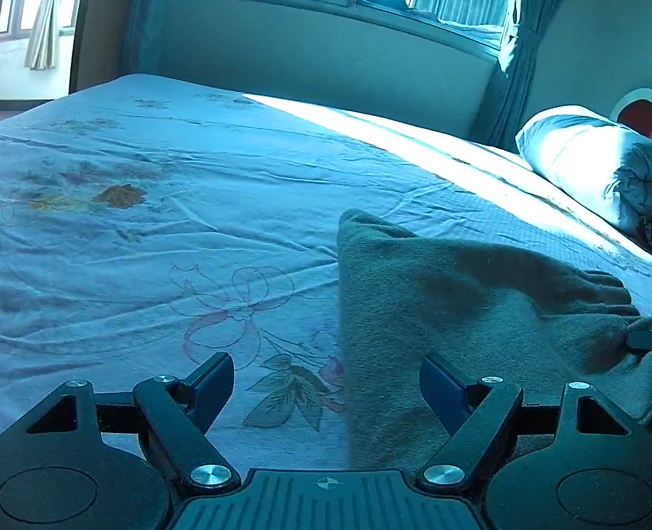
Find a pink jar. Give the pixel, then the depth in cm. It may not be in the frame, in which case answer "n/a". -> n/a
